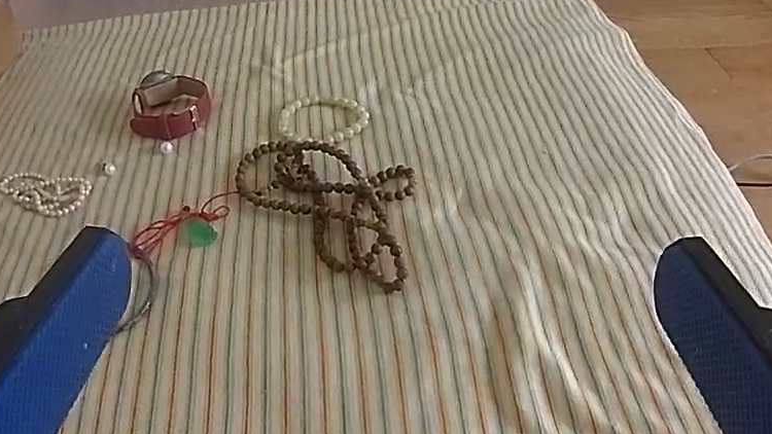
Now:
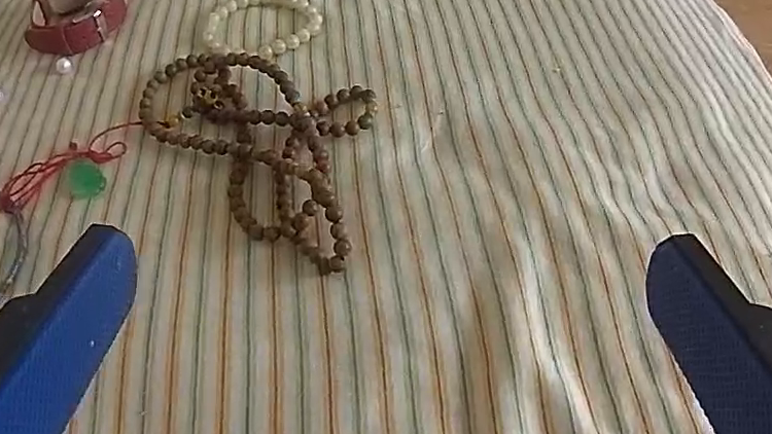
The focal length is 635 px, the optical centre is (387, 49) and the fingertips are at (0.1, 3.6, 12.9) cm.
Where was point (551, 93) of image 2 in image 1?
[541, 168]
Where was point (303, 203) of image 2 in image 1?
[370, 245]
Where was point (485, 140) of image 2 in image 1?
[494, 202]
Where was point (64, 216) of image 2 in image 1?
[186, 260]
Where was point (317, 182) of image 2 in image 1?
[382, 230]
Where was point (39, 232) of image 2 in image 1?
[166, 273]
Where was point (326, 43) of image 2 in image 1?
[374, 134]
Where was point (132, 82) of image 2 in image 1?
[225, 161]
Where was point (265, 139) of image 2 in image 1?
[337, 203]
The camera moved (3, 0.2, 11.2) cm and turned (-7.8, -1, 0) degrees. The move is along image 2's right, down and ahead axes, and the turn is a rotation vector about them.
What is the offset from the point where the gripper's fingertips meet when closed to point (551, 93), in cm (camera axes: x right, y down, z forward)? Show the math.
Match in image 1: (541, 168)
Lens distortion: too large to triangulate
Depth by eye ≈ 30.9 cm
Right of the camera ≈ 8.2 cm
Down from the camera ≈ 2.2 cm
Offset = (right, down, depth) - fingertips = (8.2, 2.2, 30.9) - (0.1, 3.6, 12.9) = (8.1, -1.4, 18.0) cm
Between the fingers? no
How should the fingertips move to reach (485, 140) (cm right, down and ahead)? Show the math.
Match in image 1: (494, 202)
Lens distortion: too large to triangulate
Depth by eye ≈ 28.4 cm
Right of the camera ≈ 4.5 cm
Down from the camera ≈ 4.2 cm
Offset = (right, down, depth) - fingertips = (4.5, 4.2, 28.4) - (0.1, 3.6, 12.9) = (4.4, 0.6, 15.5) cm
Between the fingers? no
